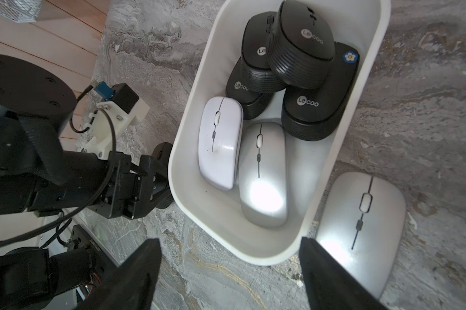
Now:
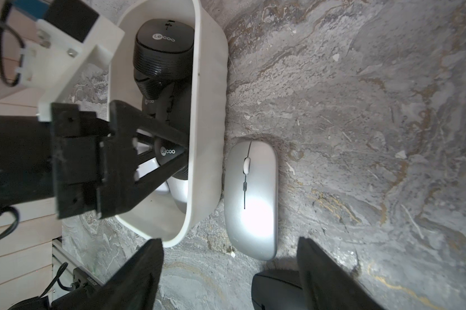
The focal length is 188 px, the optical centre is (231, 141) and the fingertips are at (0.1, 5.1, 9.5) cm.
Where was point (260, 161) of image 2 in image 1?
[383, 203]
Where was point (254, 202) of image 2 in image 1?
[366, 246]
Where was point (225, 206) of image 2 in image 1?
[317, 234]
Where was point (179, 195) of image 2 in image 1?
[249, 200]
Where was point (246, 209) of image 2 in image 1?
[353, 250]
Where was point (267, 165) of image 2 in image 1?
[393, 210]
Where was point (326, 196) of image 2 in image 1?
[456, 267]
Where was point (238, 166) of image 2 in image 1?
[351, 198]
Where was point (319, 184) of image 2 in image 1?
[449, 251]
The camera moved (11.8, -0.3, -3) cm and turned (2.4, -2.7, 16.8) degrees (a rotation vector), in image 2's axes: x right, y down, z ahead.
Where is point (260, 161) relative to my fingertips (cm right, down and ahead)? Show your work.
In image 1: (383, 203)
Lens distortion: small
With the camera's turn undone = (383, 203) rotated by (-2.4, 2.7, -16.8) degrees = (413, 164)
Parallax in x = 413 − 260 = 153 px
Pixels from centre = 413 − 231 = 182 px
Depth = (focal length × move right − pixels from centre × move ahead) ÷ parallax = (188 × 11.8 − 182 × (-3)) ÷ 153 = (2218.4 − (-546)) ÷ 153 = 2764.4 ÷ 153 = 18.1 cm
Right of the camera = (x − centre x) × depth ÷ focal length = (260 − 231) × 18.1 ÷ 188 = 2.8 cm
Down from the camera = (y − centre y) × depth ÷ focal length = (161 − 141) × 18.1 ÷ 188 = 1.9 cm
Offset = (right, down, depth) − fingertips = (2.8, 1.9, 18.1) − (0.1, 5.1, 9.5) = (2.7, -3.2, 8.6) cm
Between the fingers? no
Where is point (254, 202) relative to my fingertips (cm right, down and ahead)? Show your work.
In image 1: (366, 246)
Lens distortion: small
With the camera's turn undone = (366, 246) rotated by (-2.4, 2.7, -16.8) degrees = (411, 213)
Parallax in x = 411 − 254 = 157 px
Pixels from centre = 411 − 231 = 180 px
Depth = (focal length × move right − pixels from centre × move ahead) ÷ parallax = (188 × 11.8 − 180 × (-3)) ÷ 157 = (2218.4 − (-540)) ÷ 157 = 2758.4 ÷ 157 = 17.6 cm
Right of the camera ≈ 2.2 cm
Down from the camera ≈ 5.4 cm
Offset = (right, down, depth) − fingertips = (2.2, 5.4, 17.6) − (0.1, 5.1, 9.5) = (2.1, 0.3, 8.1) cm
Between the fingers? no
